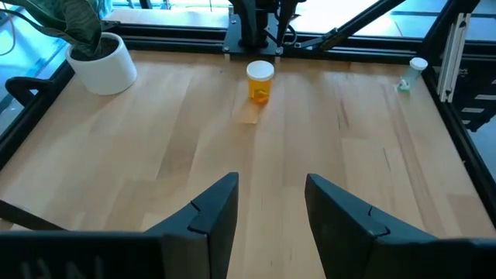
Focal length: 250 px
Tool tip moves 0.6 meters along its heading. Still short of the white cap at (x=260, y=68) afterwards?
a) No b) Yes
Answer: a
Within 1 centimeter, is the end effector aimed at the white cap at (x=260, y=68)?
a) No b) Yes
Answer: a
